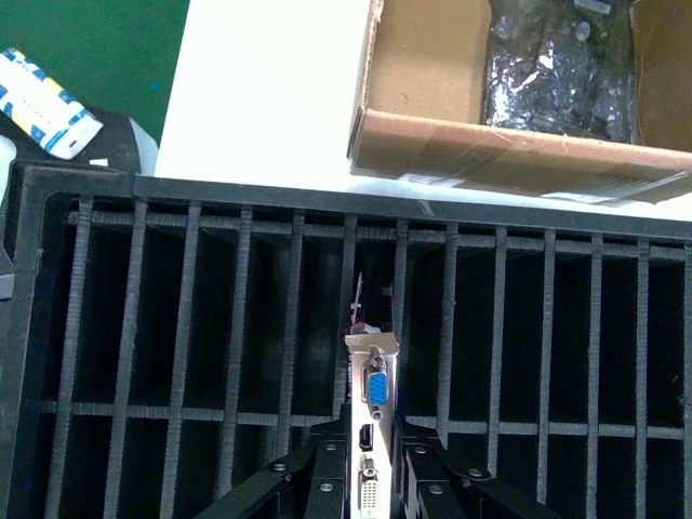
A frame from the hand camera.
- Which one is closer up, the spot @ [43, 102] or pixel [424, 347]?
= pixel [424, 347]
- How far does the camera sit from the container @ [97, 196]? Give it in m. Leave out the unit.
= 0.289
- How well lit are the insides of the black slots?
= They are very dark, with little detail visible inside them.
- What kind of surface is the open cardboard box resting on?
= It is resting on a plain white surface.
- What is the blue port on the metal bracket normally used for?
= Connecting a monitor
